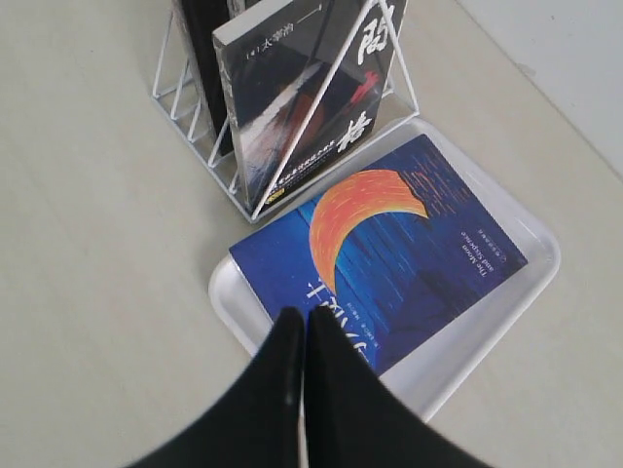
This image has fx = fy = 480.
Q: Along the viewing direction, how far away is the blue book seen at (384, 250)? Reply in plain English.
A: About 0.40 meters from the camera.
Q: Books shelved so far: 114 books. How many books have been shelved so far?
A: So far, 114 books have been shelved.
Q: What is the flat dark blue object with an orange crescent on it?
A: It is a book with a moon on its cover.
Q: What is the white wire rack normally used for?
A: It is used to hold things such as books upright.
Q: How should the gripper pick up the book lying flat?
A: Grip it by its edges, without bending the cover.
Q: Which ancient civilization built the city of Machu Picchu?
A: The Inca built Machu Picchu.
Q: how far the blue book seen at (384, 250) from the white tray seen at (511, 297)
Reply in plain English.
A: Around 0.12 meters, point to point.
